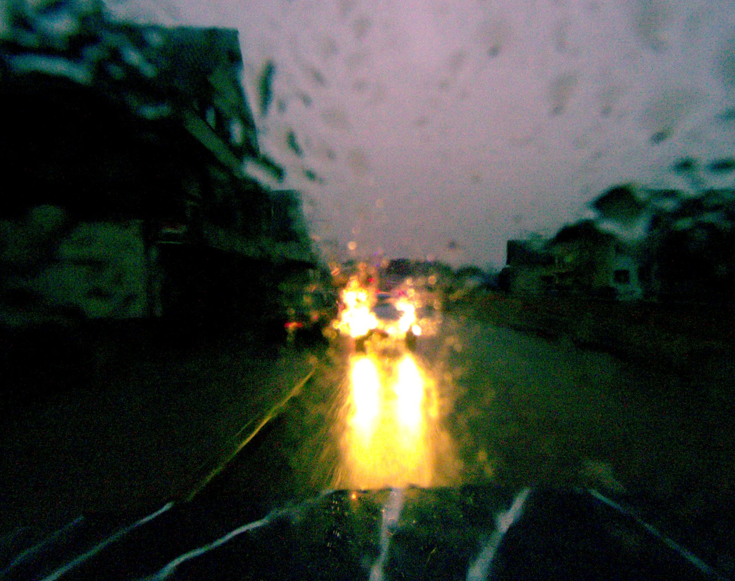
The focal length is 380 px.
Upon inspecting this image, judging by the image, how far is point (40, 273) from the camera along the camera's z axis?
34.6 ft

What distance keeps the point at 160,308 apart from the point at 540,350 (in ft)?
32.8

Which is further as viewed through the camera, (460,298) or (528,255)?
(528,255)

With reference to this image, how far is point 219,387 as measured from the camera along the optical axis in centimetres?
710

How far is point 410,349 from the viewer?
35.1 feet

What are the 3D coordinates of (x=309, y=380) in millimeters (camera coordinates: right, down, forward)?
(-1100, 1781, 7630)

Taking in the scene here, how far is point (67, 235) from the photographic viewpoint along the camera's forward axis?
10565 millimetres

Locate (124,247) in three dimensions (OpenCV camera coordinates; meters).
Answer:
(-6.27, -1.10, 10.59)

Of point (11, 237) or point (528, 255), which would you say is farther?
point (528, 255)

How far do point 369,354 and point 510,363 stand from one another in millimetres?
4029

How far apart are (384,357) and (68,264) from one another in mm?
8559

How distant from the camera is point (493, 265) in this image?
48616 mm

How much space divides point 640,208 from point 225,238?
122ft

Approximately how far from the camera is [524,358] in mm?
8597

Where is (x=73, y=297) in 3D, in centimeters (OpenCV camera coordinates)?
(-753, 21, 1057)

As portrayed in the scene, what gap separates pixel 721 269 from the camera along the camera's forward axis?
29647 mm

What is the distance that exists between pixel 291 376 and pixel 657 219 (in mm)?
36450

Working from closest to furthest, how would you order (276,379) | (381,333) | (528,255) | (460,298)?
(276,379) < (381,333) < (460,298) < (528,255)

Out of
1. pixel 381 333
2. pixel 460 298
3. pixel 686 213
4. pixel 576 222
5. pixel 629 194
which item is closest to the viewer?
pixel 381 333

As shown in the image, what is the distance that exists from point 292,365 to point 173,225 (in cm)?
497

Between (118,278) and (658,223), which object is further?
(658,223)

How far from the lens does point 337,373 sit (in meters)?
8.25

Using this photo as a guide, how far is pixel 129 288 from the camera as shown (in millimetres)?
10604
